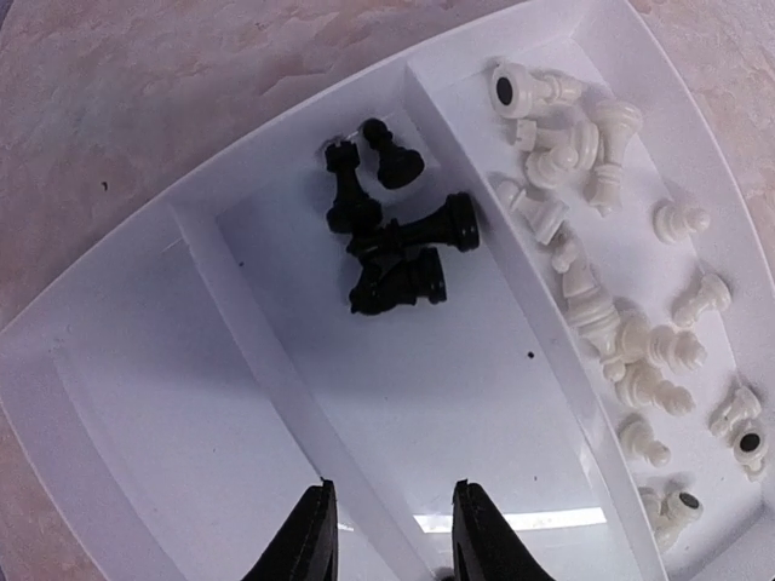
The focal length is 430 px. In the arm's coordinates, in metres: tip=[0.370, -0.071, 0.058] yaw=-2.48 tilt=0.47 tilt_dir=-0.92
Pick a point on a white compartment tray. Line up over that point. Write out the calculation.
White compartment tray: at (195, 374)
Going straight down, the gripper lands at: (392, 437)
Error right in the image ≈ -0.072 m
Error up in the image ≈ 0.023 m
Image right, in the arm's axes = (cos(yaw), sin(yaw)) = (cos(-2.48), sin(-2.48)) = (-0.789, -0.614)
Image up, in the arm's axes = (-sin(yaw), cos(yaw)) = (0.614, -0.789)
Move = error right * image right + error up * image up = -0.072 * (-0.789, -0.614) + 0.023 * (0.614, -0.789) = (0.071, 0.026) m
Target = tip + move = (0.370, -0.071) + (0.071, 0.026) = (0.441, -0.045) m
Length of the move = sqrt(0.071^2 + 0.026^2) = 0.076 m
Lined up before the move (within 0.02 m)? 0.076 >= 0.02, so no
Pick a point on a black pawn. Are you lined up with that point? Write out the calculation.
Black pawn: at (402, 164)
Going straight down, the gripper lands at: (392, 437)
Error right in the image ≈ 0.005 m
Error up in the image ≈ 0.091 m
Image right, in the arm's axes = (cos(yaw), sin(yaw)) = (cos(-2.48), sin(-2.48)) = (-0.789, -0.614)
Image up, in the arm's axes = (-sin(yaw), cos(yaw)) = (0.614, -0.789)
Move = error right * image right + error up * image up = 0.005 * (-0.789, -0.614) + 0.091 * (0.614, -0.789) = (0.052, -0.075) m
Target = tip + move = (0.370, -0.071) + (0.052, -0.075) = (0.422, -0.146) m
Length of the move = sqrt(0.052^2 + (-0.075)^2) = 0.091 m
Lined up (within 0.02 m)? 0.091 >= 0.02, so no
